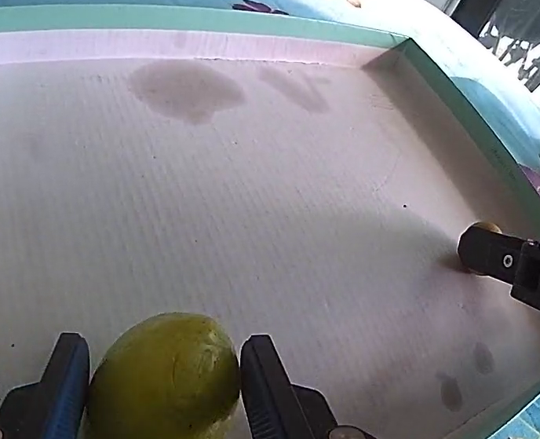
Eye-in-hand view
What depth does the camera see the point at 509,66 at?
1.319 meters
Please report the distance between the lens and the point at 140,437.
0.098 meters
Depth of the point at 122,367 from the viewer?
0.106 meters
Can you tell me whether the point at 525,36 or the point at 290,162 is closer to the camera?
the point at 290,162
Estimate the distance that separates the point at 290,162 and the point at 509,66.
1.395 meters
